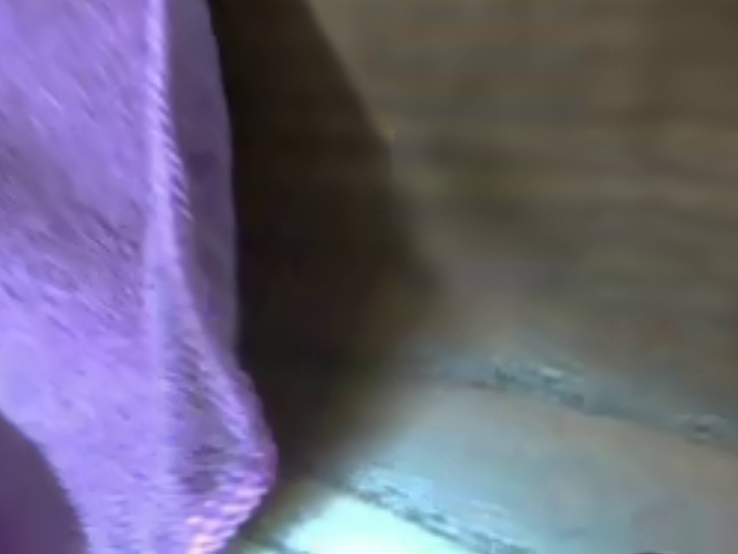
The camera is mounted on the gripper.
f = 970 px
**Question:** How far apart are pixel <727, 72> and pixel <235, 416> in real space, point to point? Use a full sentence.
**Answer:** From pixel <727, 72> to pixel <235, 416> it is 0.08 meters.

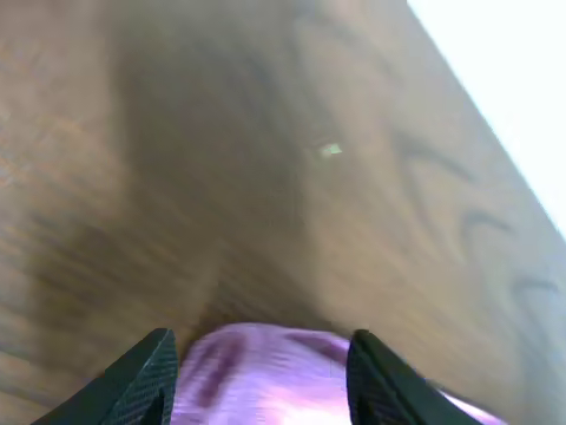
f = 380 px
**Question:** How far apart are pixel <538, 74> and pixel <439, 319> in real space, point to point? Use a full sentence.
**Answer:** From pixel <538, 74> to pixel <439, 319> it is 0.21 meters.

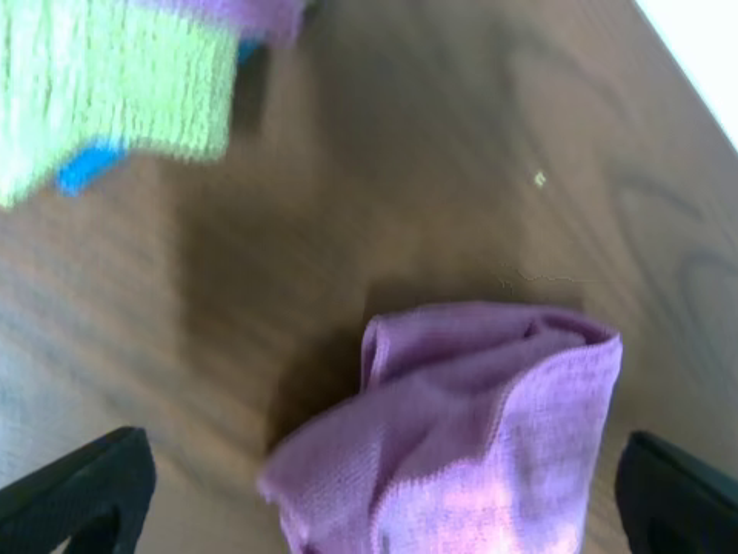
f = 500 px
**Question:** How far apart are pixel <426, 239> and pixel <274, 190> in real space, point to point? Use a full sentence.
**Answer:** From pixel <426, 239> to pixel <274, 190> it is 0.08 meters.

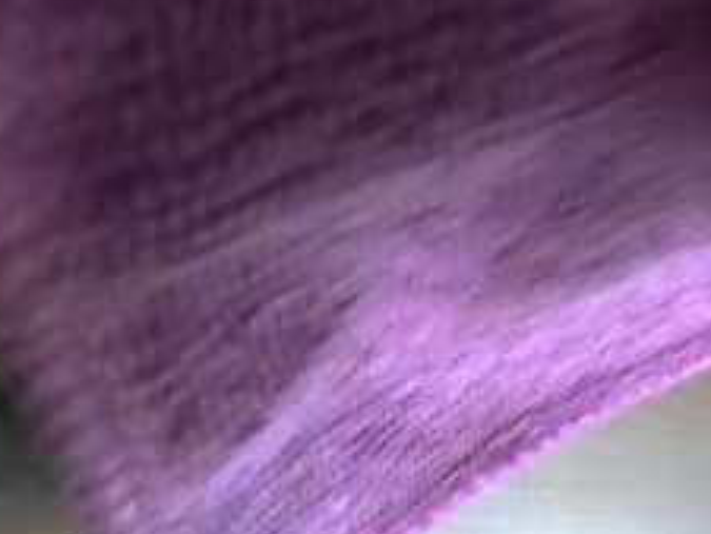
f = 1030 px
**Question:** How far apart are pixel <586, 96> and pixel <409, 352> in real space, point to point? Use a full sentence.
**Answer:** From pixel <586, 96> to pixel <409, 352> it is 0.03 meters.

